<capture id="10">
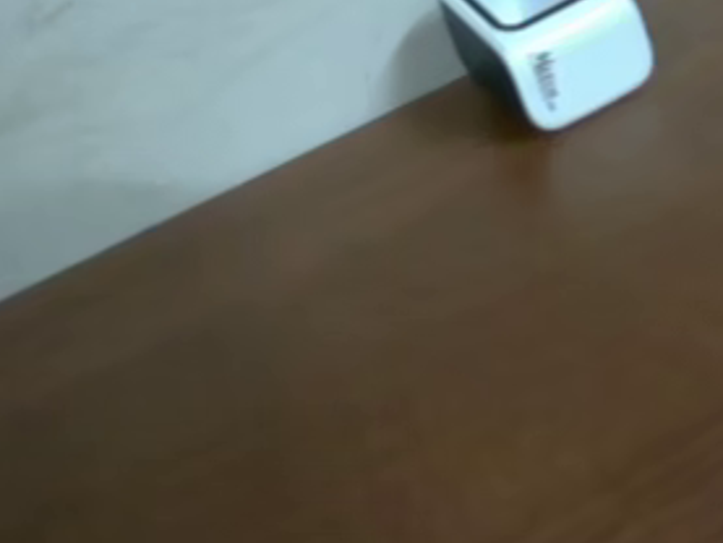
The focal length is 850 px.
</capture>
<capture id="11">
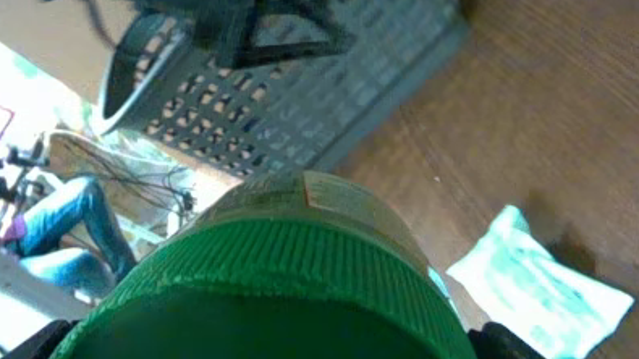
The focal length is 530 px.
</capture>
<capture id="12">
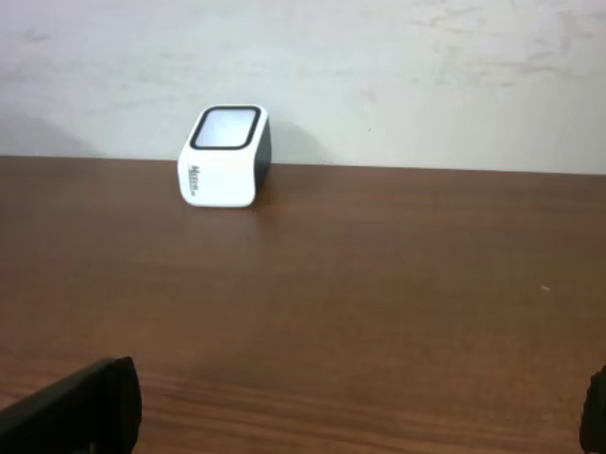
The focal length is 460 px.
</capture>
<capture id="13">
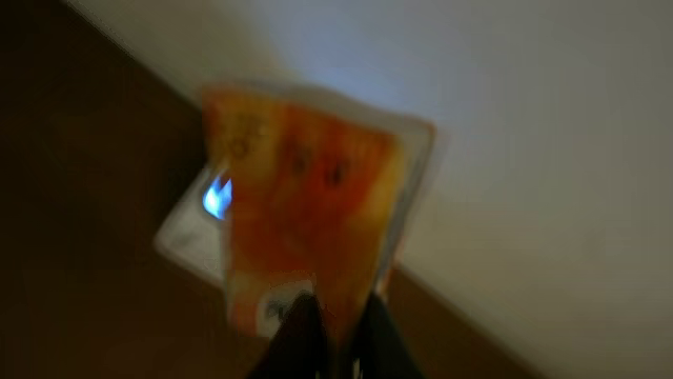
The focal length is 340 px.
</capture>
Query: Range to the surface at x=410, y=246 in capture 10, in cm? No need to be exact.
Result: ~49 centimetres.
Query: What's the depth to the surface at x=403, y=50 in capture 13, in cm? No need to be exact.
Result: ~25 centimetres.
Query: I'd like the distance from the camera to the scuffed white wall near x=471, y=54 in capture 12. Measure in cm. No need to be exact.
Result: ~51 centimetres.
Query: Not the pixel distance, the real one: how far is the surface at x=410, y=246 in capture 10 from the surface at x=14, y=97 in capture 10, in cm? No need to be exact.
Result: ~30 centimetres.
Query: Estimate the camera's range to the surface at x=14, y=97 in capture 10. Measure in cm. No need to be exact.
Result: ~57 centimetres.
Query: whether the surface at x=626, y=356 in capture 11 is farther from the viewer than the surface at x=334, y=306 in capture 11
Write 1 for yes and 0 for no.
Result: 1
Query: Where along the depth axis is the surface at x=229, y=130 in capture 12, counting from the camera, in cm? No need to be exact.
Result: ~56 centimetres.
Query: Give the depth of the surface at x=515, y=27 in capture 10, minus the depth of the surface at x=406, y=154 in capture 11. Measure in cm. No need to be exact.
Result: -11 centimetres.
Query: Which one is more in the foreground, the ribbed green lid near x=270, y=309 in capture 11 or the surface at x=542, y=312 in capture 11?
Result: The ribbed green lid near x=270, y=309 in capture 11.
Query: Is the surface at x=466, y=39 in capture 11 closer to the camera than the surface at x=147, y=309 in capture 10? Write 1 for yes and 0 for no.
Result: 0
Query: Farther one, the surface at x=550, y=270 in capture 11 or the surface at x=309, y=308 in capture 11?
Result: The surface at x=550, y=270 in capture 11.
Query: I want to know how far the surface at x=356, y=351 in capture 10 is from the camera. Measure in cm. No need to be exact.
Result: ~43 centimetres.
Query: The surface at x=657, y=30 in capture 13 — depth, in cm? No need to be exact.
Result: ~18 centimetres.
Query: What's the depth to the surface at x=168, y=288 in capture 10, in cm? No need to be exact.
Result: ~55 centimetres.
